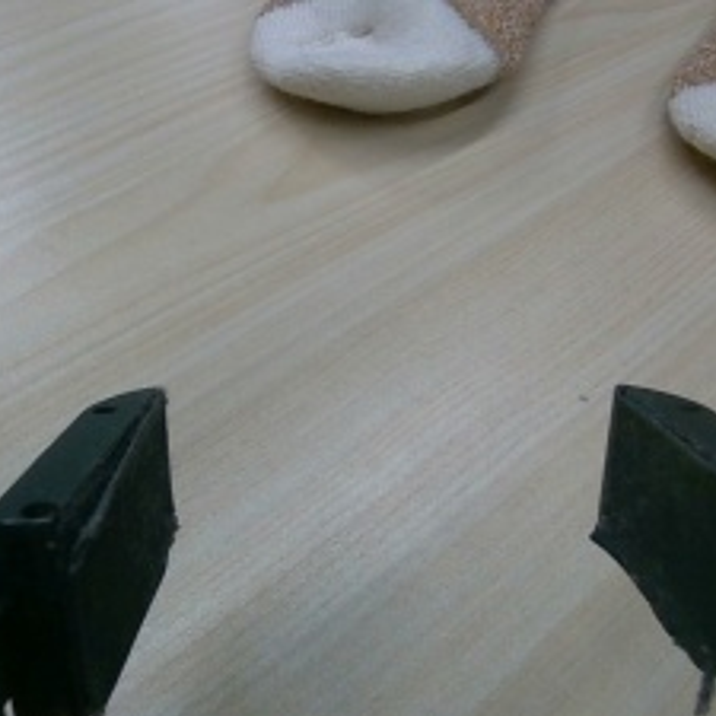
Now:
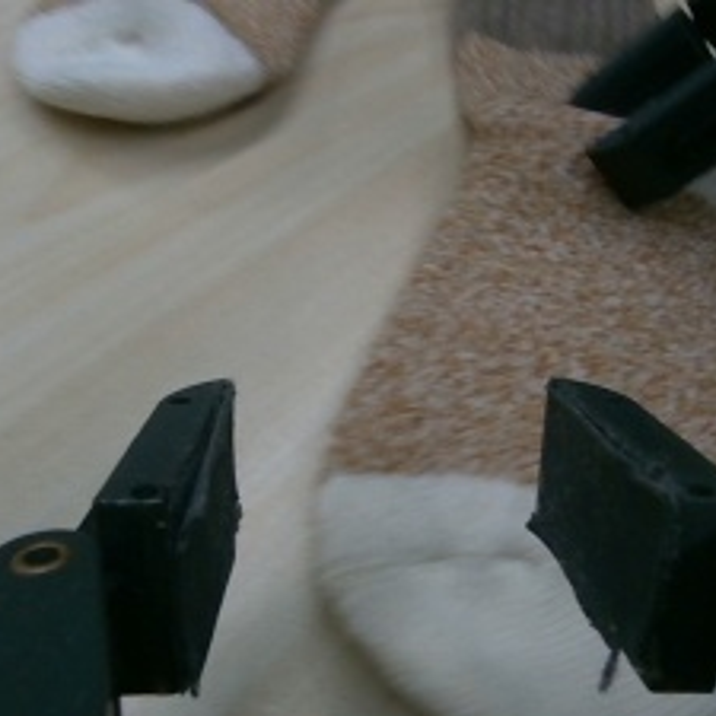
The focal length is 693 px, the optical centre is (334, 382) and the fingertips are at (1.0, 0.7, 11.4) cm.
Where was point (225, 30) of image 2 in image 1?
[465, 24]
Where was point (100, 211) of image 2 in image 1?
[332, 197]
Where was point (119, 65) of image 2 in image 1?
[363, 55]
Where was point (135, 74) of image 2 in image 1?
[381, 63]
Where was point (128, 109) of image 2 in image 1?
[367, 98]
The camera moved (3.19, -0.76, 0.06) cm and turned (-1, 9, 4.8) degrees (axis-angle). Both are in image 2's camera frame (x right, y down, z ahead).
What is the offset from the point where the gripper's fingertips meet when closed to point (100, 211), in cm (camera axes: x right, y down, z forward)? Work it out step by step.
Same point in image 1: (332, 197)
Lens distortion: small
With the camera's turn undone = (332, 197) rotated by (1, -9, -4.8) degrees = (206, 187)
Parallax in x = 206 - 100 = 106 px
Pixels from centre = 206 - 334 = -128 px
Depth = (focal length * move right - pixels from centre * move ahead) / parallax = (693 * 3.19 - (-128) * 0.06) / 106 = (2210.67 - (-7.68)) / 106 = 2218.35 / 106 = 20.9 cm
Right of the camera = (x - centre x) * depth / focal length = (100 - 334) * 20.9 / 693 = -7.1 cm
Down from the camera = (y - centre y) * depth / focal length = (211 - 382) * 20.9 / 693 = -5.2 cm
Offset = (right, down, depth) - fingertips = (-7.1, -5.2, 20.9) - (1.0, 0.7, 11.4) = (-8.1, -5.9, 9.5) cm
Between the fingers? no
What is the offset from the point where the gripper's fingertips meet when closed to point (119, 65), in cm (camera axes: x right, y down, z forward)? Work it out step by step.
Same point in image 1: (363, 55)
Lens distortion: small
With the camera's turn undone = (363, 55) rotated by (1, -9, -4.8) degrees = (225, 40)
Parallax in x = 225 - 119 = 106 px
Pixels from centre = 225 - 334 = -109 px
Depth = (focal length * move right - pixels from centre * move ahead) / parallax = (693 * 3.19 - (-109) * 0.06) / 106 = (2210.67 - (-6.54)) / 106 = 2217.21 / 106 = 20.9 cm
Right of the camera = (x - centre x) * depth / focal length = (119 - 334) * 20.9 / 693 = -6.5 cm
Down from the camera = (y - centre y) * depth / focal length = (65 - 382) * 20.9 / 693 = -9.6 cm
Offset = (right, down, depth) - fingertips = (-6.5, -9.6, 20.9) - (1.0, 0.7, 11.4) = (-7.5, -10.3, 9.5) cm
Between the fingers? no
